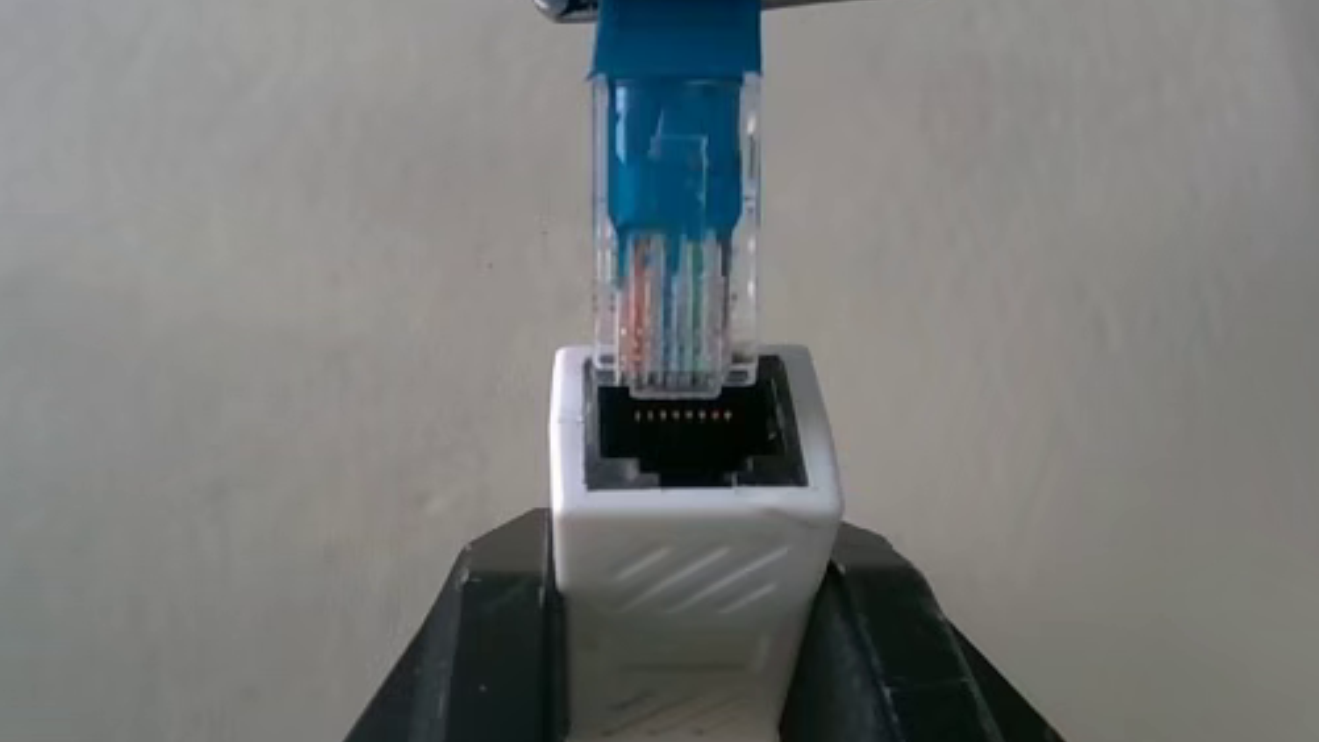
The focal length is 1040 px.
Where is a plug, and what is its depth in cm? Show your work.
Location: (675, 251)
Opposite edges: (593, 178), (756, 178)
Size in the image = 756 − 593 = 163 px
Real size ≈ 1.1 cm
Depth = focal length × real size / size in the image = 1040 × 1.1 / 163 = 7.0 cm
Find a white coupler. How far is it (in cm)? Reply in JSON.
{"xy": [685, 564], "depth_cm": 7.8}
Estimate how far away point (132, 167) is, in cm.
12.4
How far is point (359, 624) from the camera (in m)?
0.102
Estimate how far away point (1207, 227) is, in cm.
13.5
